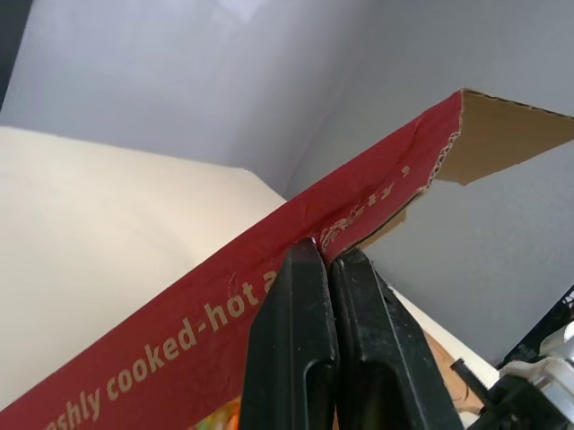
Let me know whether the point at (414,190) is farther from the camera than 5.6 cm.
Yes.
